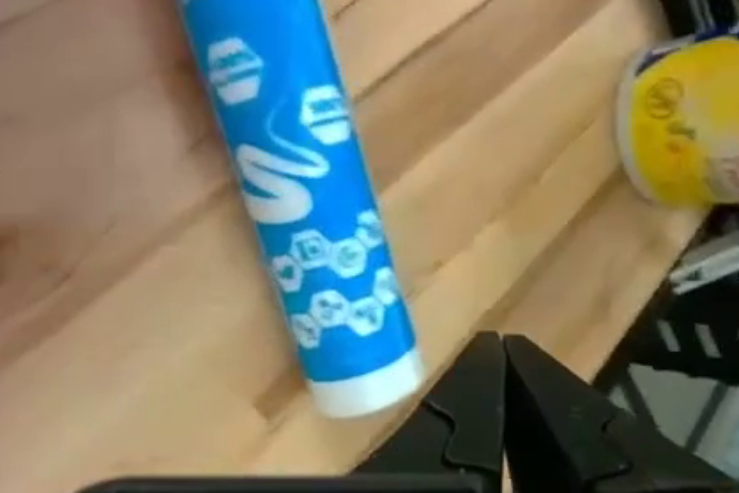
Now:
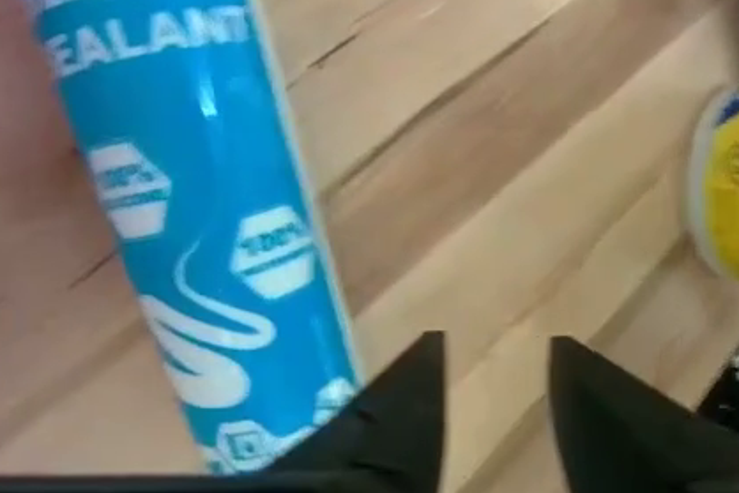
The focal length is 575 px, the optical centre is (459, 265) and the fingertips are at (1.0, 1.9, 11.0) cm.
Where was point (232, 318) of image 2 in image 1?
[302, 155]
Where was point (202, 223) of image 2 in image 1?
[282, 91]
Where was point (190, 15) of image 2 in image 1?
out of view
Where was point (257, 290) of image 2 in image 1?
[318, 137]
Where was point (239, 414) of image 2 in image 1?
[303, 227]
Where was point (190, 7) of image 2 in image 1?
out of view
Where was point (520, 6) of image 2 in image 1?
out of view
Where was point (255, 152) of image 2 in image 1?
[313, 48]
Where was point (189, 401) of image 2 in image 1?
[265, 221]
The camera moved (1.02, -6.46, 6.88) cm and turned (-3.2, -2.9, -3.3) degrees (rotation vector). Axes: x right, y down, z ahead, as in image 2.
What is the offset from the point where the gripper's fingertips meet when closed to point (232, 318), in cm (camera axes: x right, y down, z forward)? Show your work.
Same point in image 1: (302, 155)
Lens distortion: small
With the camera's turn undone = (302, 155) rotated by (3.2, 2.9, 3.3) degrees = (339, 115)
Disparity in y = 115 - 318 = -203 px
Pixels from centre = 115 - 265 = -150 px
Depth = (focal length * move down - pixels from centre * move ahead) / disparity = (575 * (-6.46) - (-150) * 6.88) / (-203) = (-3714.5 - (-1032)) / (-203) = -2682.5 / (-203) = 13.2 cm
Right of the camera = (x - centre x) * depth / focal length = (232 - 459) * 13.2 / 575 = -5.2 cm
Down from the camera = (y - centre y) * depth / focal length = (318 - 265) * 13.2 / 575 = 1.2 cm
From the fingertips = (right, down, depth) - fingertips = (-5.2, 1.2, 13.2) - (1.0, 1.9, 11.0) = (-6.2, -0.7, 2.2) cm
Is that point where the fingertips would close? no
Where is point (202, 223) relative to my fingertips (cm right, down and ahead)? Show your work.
Same point in image 1: (282, 91)
Lens distortion: small
With the camera's turn undone = (282, 91) rotated by (3.2, 2.9, 3.3) degrees = (322, 49)
Disparity in y = 49 - 223 = -174 px
Pixels from centre = 49 - 265 = -216 px
Depth = (focal length * move down - pixels from centre * move ahead) / disparity = (575 * (-6.46) - (-216) * 6.88) / (-174) = (-3714.5 - (-1486.08)) / (-174) = -2228.42 / (-174) = 12.8 cm
Right of the camera = (x - centre x) * depth / focal length = (202 - 459) * 12.8 / 575 = -5.7 cm
Down from the camera = (y - centre y) * depth / focal length = (223 - 265) * 12.8 / 575 = -0.9 cm
From the fingertips = (right, down, depth) - fingertips = (-5.7, -0.9, 12.8) - (1.0, 1.9, 11.0) = (-6.7, -2.8, 1.8) cm
Is that point where the fingertips would close? no
